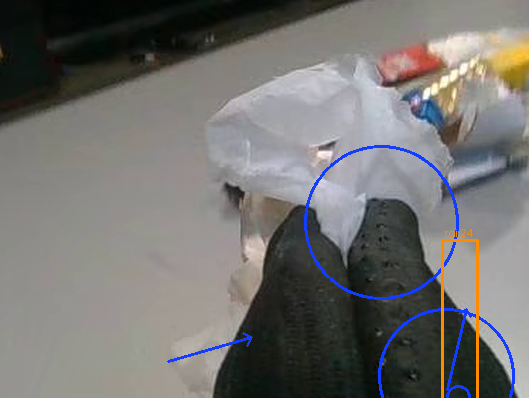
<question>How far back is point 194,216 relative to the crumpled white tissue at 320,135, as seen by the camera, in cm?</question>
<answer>31.1 cm</answer>
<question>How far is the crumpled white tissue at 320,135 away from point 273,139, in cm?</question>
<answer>0.8 cm</answer>
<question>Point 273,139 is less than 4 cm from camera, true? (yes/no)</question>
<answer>No</answer>
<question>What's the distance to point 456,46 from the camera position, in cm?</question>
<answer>48.0 cm</answer>
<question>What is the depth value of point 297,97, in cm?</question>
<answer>10.1 cm</answer>
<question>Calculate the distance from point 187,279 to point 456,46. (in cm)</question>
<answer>30.6 cm</answer>
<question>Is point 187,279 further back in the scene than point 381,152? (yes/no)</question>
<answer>Yes</answer>
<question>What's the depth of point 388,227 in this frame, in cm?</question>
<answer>8.8 cm</answer>
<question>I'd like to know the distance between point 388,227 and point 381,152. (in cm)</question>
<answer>1.6 cm</answer>
